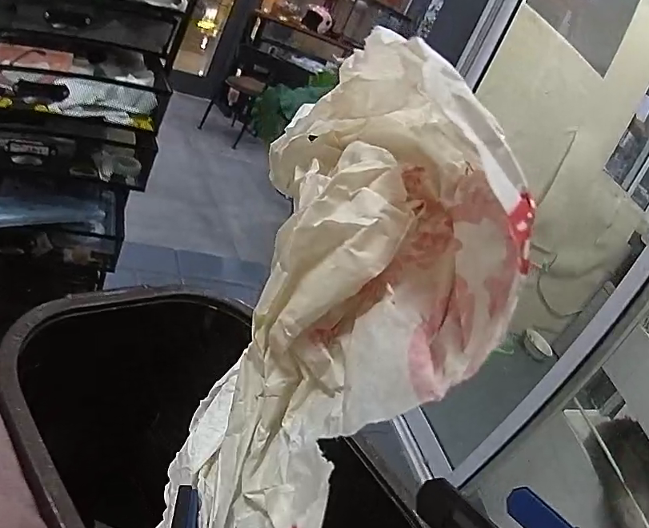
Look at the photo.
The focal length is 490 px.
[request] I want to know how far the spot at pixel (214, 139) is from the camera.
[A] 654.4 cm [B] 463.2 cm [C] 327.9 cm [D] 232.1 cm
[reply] C
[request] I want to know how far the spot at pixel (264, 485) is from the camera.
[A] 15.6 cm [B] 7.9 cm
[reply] B
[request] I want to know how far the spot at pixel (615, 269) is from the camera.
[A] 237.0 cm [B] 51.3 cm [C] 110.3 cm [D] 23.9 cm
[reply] A
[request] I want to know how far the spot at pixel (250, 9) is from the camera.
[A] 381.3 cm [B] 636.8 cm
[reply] A
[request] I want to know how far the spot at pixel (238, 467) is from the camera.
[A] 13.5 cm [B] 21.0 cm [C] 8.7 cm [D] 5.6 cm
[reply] C
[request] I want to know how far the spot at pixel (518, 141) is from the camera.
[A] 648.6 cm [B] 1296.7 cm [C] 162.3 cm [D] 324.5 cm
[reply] C
